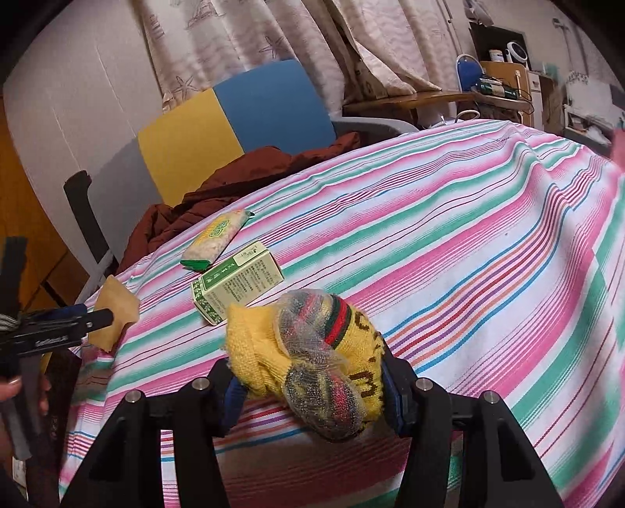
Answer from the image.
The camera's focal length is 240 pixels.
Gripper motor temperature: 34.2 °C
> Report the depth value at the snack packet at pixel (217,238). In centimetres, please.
26.5 cm
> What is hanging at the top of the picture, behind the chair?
A patterned curtain
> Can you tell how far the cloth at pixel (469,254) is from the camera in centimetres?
14.5 cm
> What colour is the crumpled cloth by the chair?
Dark reddish brown
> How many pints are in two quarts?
Four pints
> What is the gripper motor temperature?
The gripper motor temperature is 34.2 °C.
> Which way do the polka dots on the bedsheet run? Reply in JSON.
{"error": "the bedsheet has no polka dots", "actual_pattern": "stripes"}
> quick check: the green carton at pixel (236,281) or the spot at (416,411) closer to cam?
the spot at (416,411)
